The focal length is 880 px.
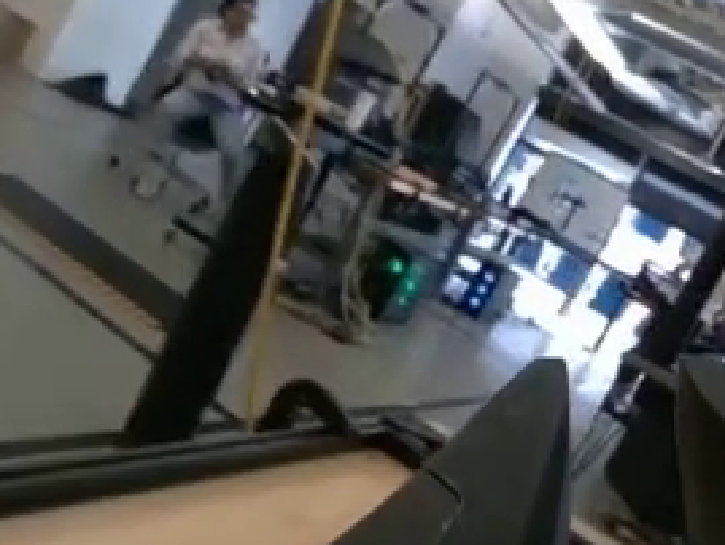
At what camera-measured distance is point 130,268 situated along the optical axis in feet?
13.153

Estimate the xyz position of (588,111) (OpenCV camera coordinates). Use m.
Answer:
(1.322, -0.941, 4.958)

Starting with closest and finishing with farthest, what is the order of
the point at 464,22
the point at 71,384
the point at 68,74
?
the point at 71,384, the point at 464,22, the point at 68,74

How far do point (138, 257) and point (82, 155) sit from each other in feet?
4.847

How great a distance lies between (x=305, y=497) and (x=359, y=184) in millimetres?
3594

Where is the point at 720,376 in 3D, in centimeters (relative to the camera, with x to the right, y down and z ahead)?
(4.0, 1.2, 9.2)

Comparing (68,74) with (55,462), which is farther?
(68,74)

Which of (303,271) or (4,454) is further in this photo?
(303,271)

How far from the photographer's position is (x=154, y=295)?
12.657 feet

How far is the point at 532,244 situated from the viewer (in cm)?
481.5

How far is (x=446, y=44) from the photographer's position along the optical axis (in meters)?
5.148

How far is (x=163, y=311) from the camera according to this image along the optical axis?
12.196 feet

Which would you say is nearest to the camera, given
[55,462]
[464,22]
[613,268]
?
[55,462]

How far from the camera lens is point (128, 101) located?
19.272 ft

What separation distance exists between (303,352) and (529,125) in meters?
2.156

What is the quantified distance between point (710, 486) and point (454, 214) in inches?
183.71

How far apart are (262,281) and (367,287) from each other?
8.363 feet

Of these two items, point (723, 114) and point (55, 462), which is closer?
point (55, 462)

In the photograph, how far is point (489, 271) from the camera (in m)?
4.871

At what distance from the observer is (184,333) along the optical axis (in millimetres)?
1883

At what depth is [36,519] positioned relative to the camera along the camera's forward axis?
505 mm

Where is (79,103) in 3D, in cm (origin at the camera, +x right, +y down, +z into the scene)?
(-177.8, -109.3, 606.0)

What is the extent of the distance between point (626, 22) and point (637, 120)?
577 mm
